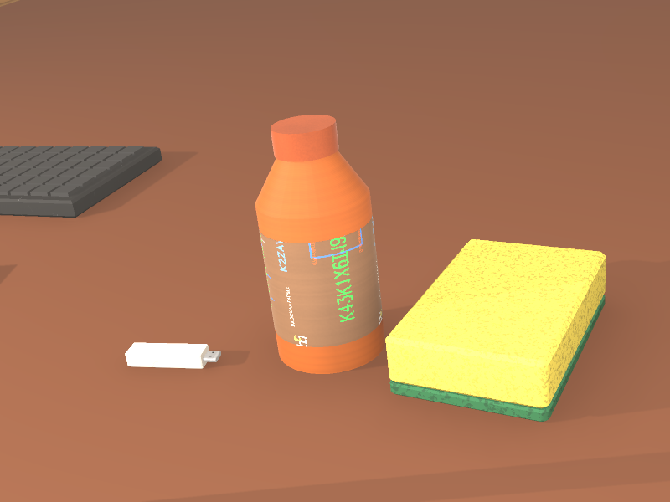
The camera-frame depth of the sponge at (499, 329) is 385 mm.
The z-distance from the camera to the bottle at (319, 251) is 397 mm.
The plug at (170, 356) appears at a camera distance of 441 mm.
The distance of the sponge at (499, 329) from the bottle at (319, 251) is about 87 mm.
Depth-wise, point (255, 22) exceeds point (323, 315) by 1004 mm.
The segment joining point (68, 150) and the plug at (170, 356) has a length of 395 mm.
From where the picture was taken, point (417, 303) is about 416 mm away.
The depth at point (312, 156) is 392 mm.
